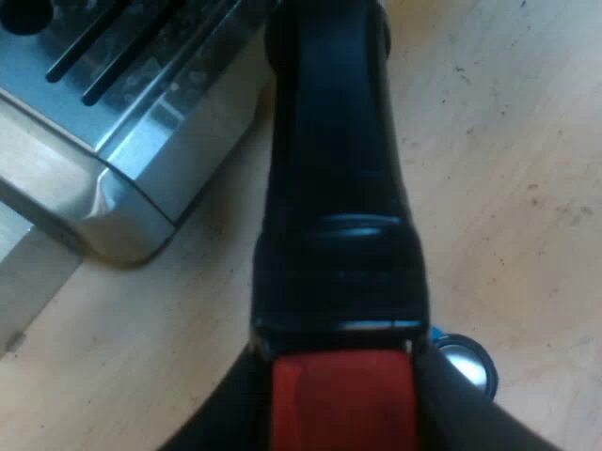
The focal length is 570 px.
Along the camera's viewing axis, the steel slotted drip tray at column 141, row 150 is 19.7 cm out.
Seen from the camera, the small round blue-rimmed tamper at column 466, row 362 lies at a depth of 16.8 cm.
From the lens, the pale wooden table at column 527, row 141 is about 26.7 cm away.
